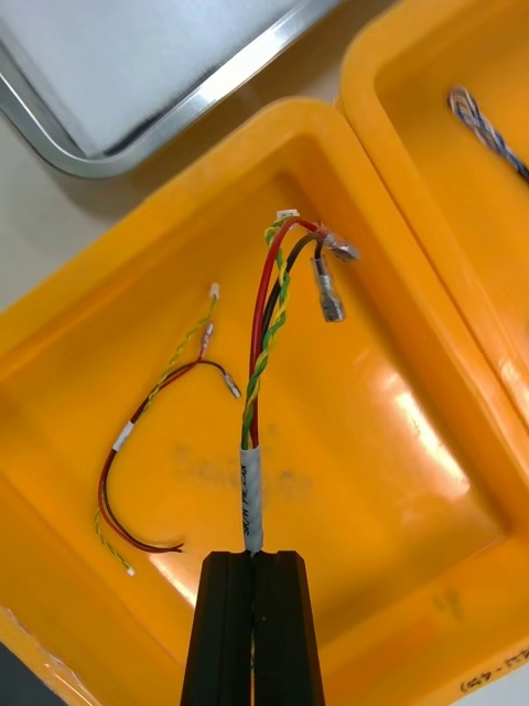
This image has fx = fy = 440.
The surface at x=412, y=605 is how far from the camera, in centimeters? 31.9 cm
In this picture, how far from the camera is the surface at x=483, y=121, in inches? 9.7 in
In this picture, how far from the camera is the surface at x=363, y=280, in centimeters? 26.5 cm
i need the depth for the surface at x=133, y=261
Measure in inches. 7.9 in
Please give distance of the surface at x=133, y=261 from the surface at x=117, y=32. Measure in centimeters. 13.2 cm
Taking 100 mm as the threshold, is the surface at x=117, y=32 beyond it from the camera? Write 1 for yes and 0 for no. 1
